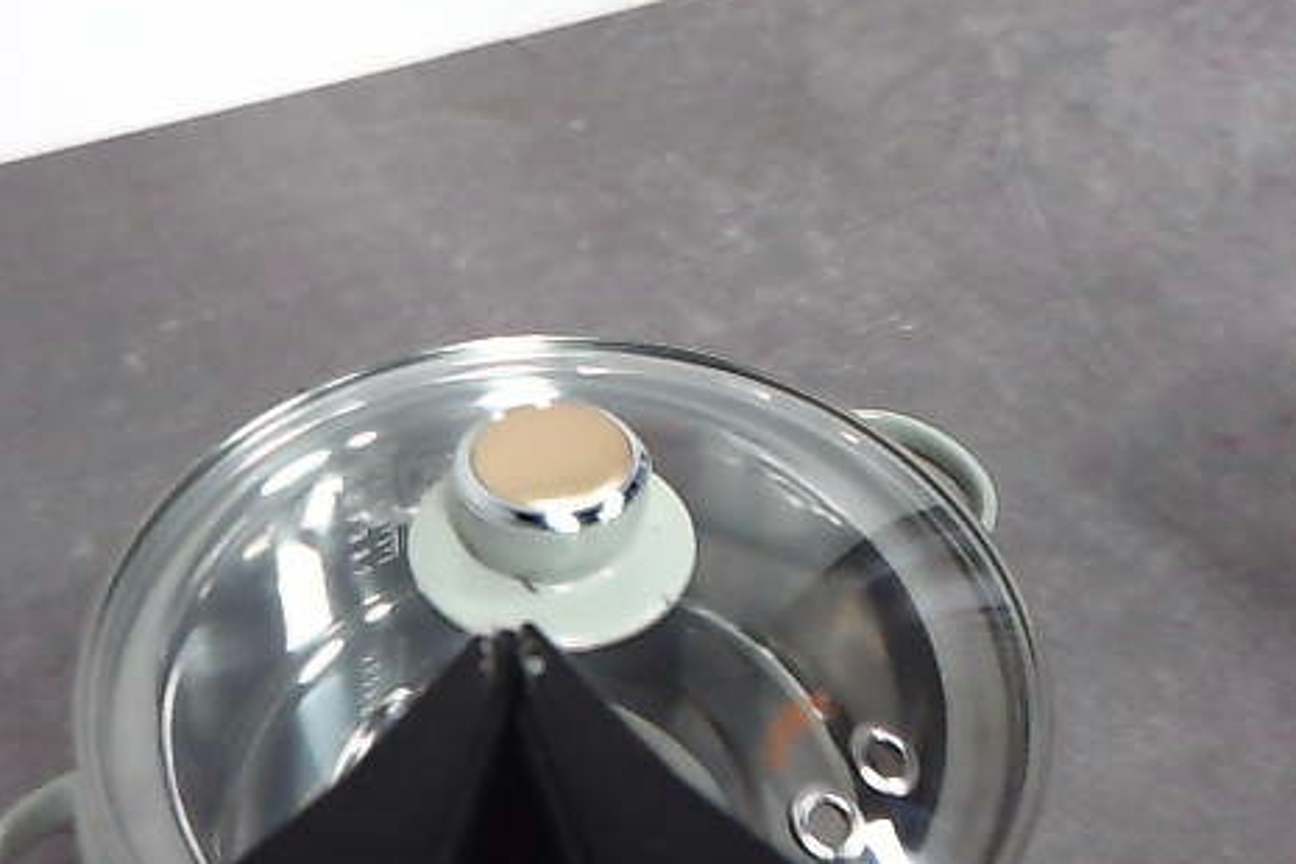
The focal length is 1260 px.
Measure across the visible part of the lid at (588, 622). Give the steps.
Actual size ≈ 24.7 cm
Edges: (93, 620), (1024, 624)
Size in pixels = √((1024 − 93)² + (624 − 620)²) = 931 px
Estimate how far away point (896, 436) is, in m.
0.406
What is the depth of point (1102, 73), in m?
0.826
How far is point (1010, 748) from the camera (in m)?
0.310
